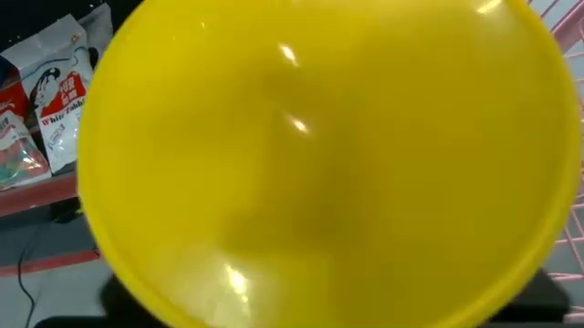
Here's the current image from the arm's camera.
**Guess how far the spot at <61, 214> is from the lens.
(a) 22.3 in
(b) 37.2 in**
b

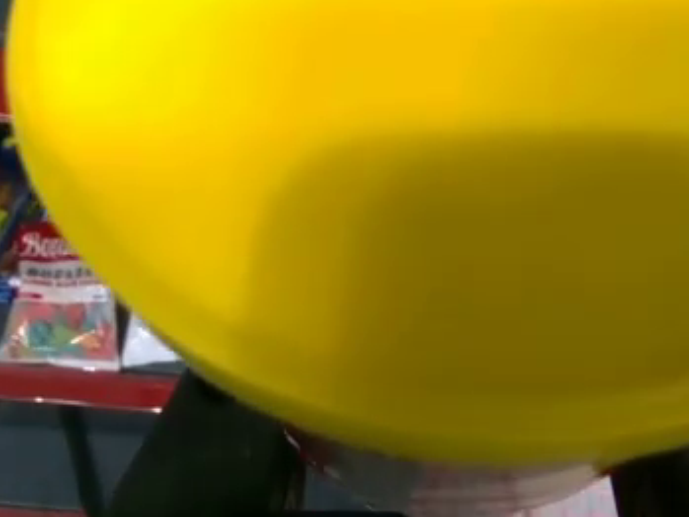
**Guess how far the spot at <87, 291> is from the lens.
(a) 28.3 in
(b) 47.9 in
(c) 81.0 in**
a

